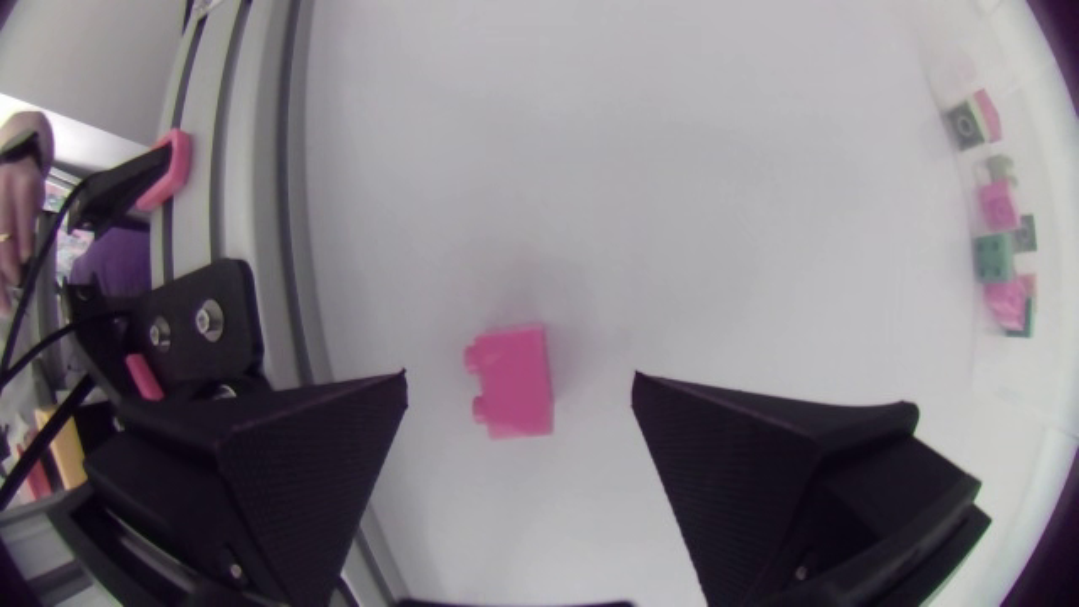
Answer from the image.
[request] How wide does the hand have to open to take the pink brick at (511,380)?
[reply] About 2.0 cm.
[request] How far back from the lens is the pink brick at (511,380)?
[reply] About 10.7 cm.
